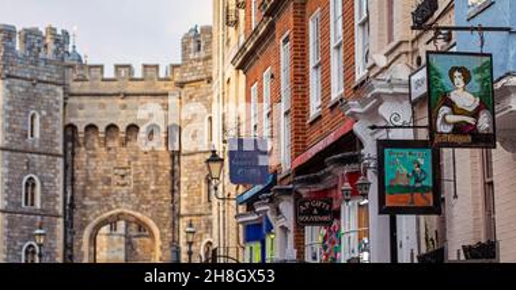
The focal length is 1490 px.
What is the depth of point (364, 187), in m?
16.688
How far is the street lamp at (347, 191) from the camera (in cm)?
1867.2
